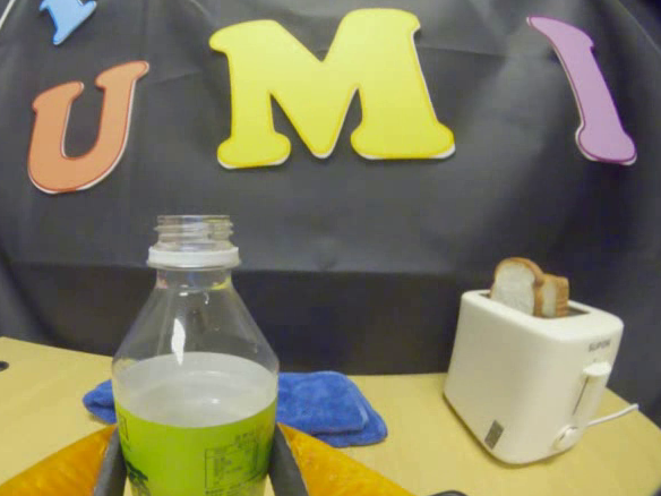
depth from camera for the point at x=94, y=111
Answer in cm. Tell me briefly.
It's 56.9 cm away.
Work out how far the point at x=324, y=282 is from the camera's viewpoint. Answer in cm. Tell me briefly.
The point at x=324, y=282 sits about 50.1 cm away.
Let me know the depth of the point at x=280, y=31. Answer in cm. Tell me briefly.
Maybe 52.2 cm.
